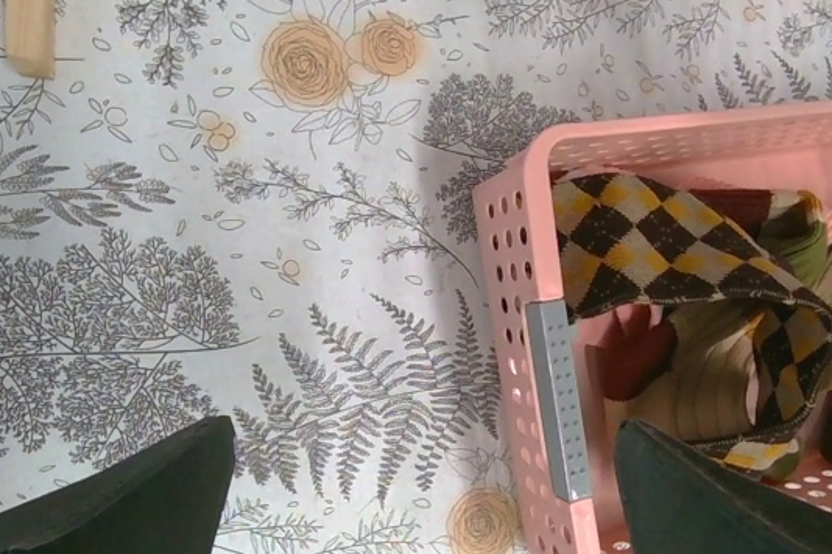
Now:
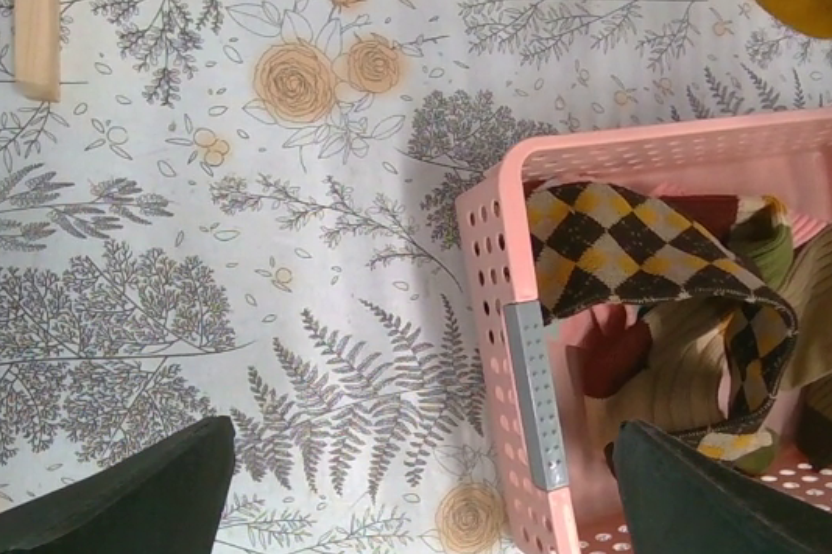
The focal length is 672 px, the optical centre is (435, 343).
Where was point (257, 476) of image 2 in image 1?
[261, 480]
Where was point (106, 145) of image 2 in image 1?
[104, 127]
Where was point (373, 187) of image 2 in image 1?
[386, 176]
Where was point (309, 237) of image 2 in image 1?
[318, 227]
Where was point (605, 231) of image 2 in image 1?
[632, 225]
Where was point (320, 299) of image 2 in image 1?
[329, 293]
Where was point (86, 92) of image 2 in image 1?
[83, 70]
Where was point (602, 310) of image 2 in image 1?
[626, 309]
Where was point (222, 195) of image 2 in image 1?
[226, 181]
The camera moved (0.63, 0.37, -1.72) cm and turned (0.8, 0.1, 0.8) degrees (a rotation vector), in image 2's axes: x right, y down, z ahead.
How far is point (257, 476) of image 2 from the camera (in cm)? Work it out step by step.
In image 1: (261, 480)
Lens distortion: small
Corrected for the turn = (261, 480) rotated by (-0.8, -0.1, -0.8) degrees = (261, 492)
Shift in y = 492 - 476 = 16 px
Pixels from centre = 492 - 343 = 149 px
Depth = (focal length * move down - pixels from centre * move ahead) / shift = (672 * 0.37 - 149 * (-1.72)) / 16 = (248.64 - (-256.28)) / 16 = 504.92 / 16 = 31.6 cm
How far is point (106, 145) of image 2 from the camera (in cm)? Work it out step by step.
In image 1: (104, 127)
Lens distortion: small
Corrected for the turn = (104, 127) rotated by (-0.8, -0.1, -0.8) degrees = (101, 142)
Shift in x = 101 - 106 = -5 px, too small to triangulate
Depth: about 29.3 cm
